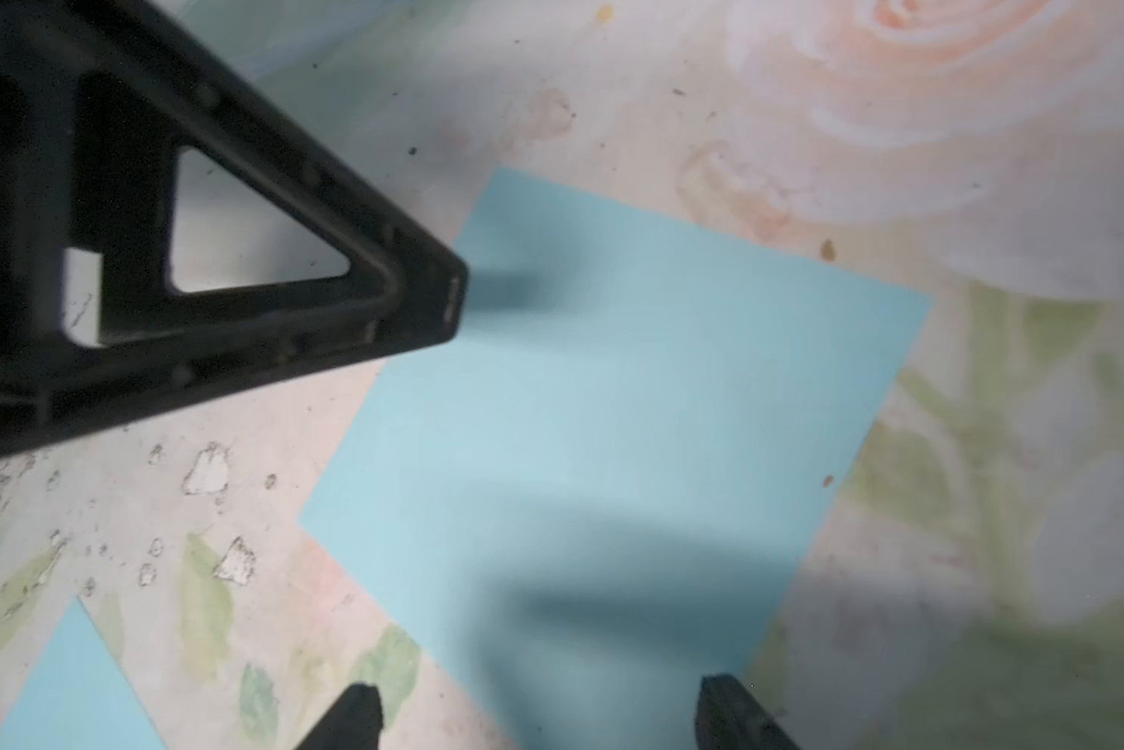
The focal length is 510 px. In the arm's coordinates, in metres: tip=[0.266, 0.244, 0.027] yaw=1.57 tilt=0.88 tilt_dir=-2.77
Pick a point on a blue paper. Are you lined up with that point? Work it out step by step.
Blue paper: at (572, 499)
Where the gripper would land if lowered vertically: (560, 688)
Offset right in the picture ≈ 0.004 m
Offset up in the picture ≈ 0.037 m
Picture right, in the arm's axes = (cos(yaw), sin(yaw)) = (cos(1.57), sin(1.57)) = (0.001, 1.000)
Picture up, in the arm's axes = (-sin(yaw), cos(yaw)) = (-1.000, 0.001)
Move = offset right × picture right + offset up × picture up = 0.004 × (0.001, 1.000) + 0.037 × (-1.000, 0.001) = (-0.037, 0.004) m
New position = tip + move = (0.266, 0.244) + (-0.037, 0.004) = (0.229, 0.248) m
Length of the move = √((-0.037)² + 0.004²) = 0.037 m
Lined up (within 0.02 m)? 0.037 ≥ 0.02, so no
